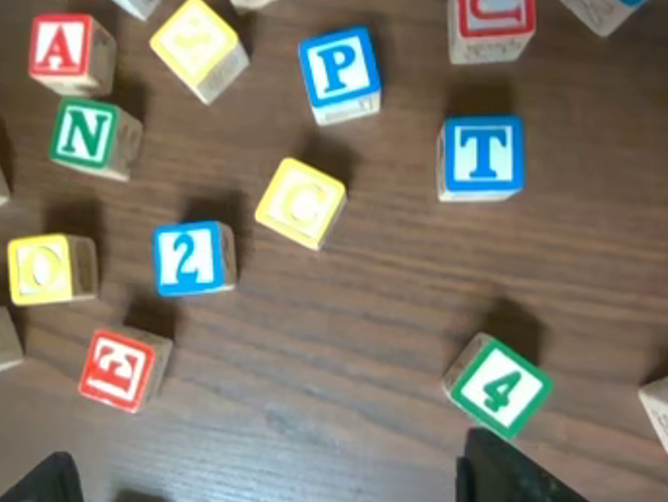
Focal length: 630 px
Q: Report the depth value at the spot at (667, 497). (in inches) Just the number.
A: 11.0
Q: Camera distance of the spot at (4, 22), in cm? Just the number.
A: 31.0
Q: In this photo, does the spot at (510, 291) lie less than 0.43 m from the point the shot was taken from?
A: yes
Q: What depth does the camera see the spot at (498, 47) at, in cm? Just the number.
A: 27.7
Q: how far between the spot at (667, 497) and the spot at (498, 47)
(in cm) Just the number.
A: 20.1
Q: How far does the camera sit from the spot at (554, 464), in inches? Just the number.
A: 11.1
